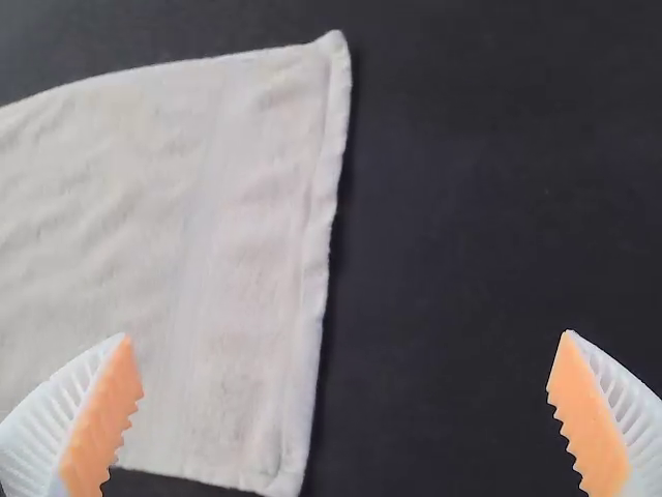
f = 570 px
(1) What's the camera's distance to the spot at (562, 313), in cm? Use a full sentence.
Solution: The depth of the spot at (562, 313) is 25.3 cm.
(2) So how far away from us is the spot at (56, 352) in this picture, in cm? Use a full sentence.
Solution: The depth of the spot at (56, 352) is 30.5 cm.
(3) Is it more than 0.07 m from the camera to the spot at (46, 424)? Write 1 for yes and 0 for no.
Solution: 1
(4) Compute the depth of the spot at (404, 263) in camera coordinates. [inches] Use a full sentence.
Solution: The spot at (404, 263) sits 11.1 in from the camera.
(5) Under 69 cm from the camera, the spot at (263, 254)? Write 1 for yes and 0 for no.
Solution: 1
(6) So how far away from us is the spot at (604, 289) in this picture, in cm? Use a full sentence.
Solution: Seen from the camera, the spot at (604, 289) lies at a depth of 25.3 cm.
